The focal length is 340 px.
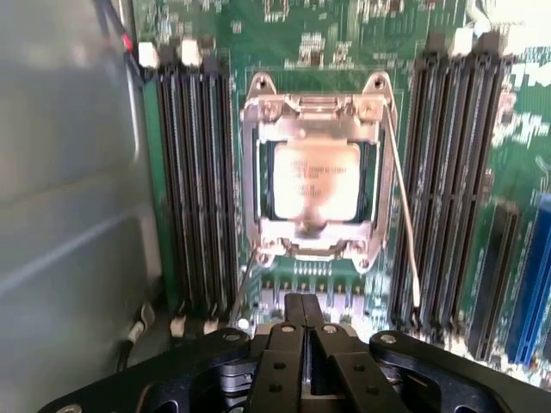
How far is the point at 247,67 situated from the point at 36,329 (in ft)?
0.468

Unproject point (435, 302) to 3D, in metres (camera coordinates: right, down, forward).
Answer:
(0.090, 0.052, 0.189)

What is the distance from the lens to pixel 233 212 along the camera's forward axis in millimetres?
190

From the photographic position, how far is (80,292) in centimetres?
14.4

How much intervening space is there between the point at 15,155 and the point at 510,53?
18.8 cm

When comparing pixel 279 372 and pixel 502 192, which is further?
pixel 502 192

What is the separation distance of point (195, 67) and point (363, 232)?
116 millimetres

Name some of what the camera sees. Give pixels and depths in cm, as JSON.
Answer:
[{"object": "green motherboard", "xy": [344, 44], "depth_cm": 15.8}, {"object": "small square silver-topped cpu", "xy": [317, 181], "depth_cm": 17.2}]

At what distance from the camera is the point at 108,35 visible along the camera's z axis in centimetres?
15.3

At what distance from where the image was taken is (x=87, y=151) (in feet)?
0.468

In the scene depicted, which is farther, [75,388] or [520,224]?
[520,224]

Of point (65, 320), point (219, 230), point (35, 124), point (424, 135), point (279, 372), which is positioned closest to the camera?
point (279, 372)

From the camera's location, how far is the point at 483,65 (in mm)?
142

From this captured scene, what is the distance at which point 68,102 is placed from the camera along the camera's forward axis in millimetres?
130

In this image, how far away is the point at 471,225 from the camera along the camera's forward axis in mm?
173

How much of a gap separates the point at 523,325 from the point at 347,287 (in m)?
0.096

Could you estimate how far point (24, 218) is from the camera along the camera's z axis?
112 millimetres

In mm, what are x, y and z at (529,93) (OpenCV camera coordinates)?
(118, -54, 154)
